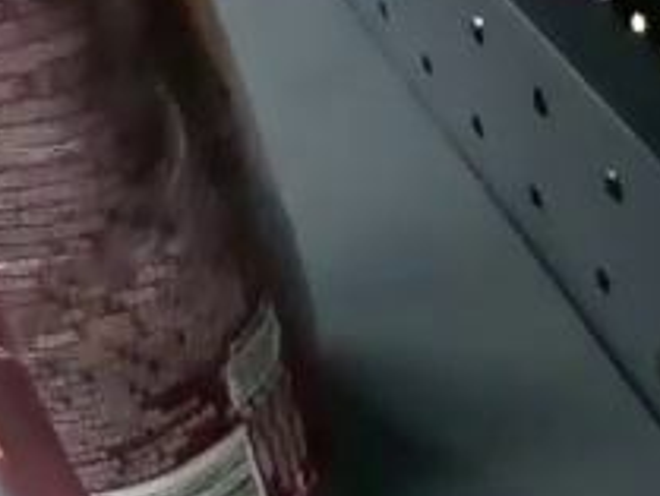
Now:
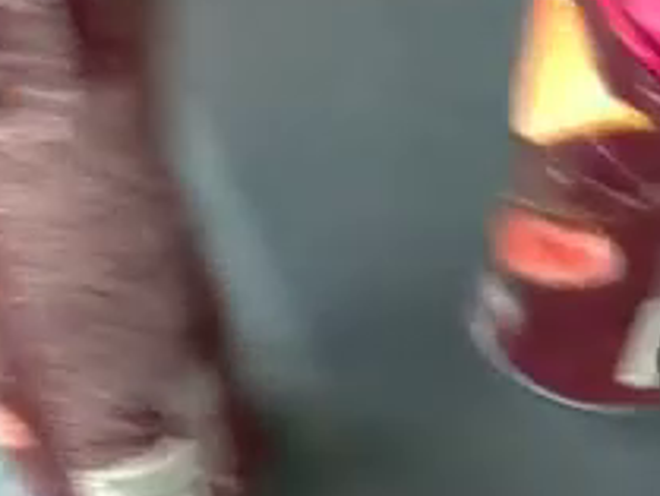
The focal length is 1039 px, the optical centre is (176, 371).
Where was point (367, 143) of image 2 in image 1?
out of view
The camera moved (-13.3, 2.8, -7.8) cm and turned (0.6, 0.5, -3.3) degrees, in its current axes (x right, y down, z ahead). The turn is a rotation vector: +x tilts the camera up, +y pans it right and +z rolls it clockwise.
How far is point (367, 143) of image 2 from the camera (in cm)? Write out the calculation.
Match in image 1: out of view, so can't triangulate
Depth by eye ~ 34.0 cm
